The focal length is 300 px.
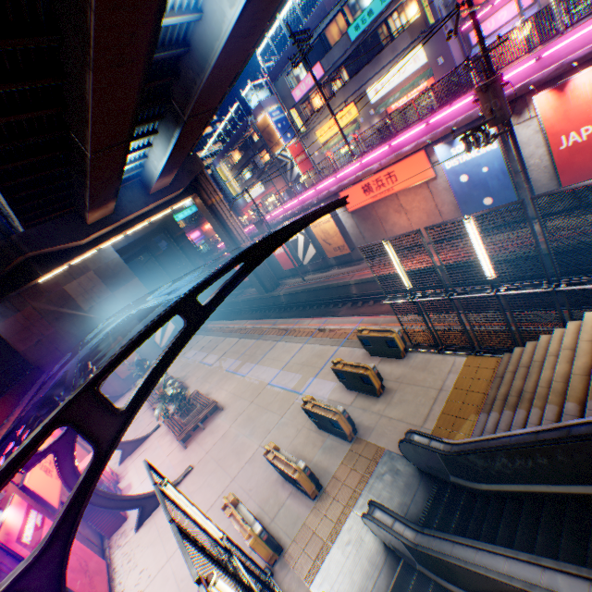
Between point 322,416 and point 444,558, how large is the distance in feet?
18.6

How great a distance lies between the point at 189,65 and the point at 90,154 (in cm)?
616

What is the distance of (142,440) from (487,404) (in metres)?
19.3

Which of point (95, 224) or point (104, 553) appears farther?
point (95, 224)

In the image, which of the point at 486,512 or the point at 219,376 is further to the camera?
the point at 219,376

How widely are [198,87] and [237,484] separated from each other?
1758 cm

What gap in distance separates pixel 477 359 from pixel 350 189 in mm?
14562

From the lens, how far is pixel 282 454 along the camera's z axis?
31.5 feet

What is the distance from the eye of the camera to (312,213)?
958 cm

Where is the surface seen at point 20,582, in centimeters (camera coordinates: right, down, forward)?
(-479, 498, 515)

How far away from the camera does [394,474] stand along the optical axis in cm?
822

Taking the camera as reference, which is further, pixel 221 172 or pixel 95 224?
pixel 221 172

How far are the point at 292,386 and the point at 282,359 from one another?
10.3ft

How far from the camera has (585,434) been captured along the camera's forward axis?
4023 millimetres

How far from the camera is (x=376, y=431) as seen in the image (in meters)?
9.75

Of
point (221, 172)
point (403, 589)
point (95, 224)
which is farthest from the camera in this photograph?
point (221, 172)

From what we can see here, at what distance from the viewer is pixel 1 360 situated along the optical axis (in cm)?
4100

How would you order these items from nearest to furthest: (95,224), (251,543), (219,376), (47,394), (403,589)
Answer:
(403,589)
(251,543)
(47,394)
(219,376)
(95,224)

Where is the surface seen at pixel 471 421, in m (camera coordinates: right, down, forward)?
(4.91, 3.51, 8.29)

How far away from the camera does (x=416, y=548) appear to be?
17.8 ft

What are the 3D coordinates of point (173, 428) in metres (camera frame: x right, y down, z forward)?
(-6.88, 7.46, 16.62)

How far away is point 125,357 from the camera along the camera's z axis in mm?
6258

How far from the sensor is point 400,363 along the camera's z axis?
11.8 metres
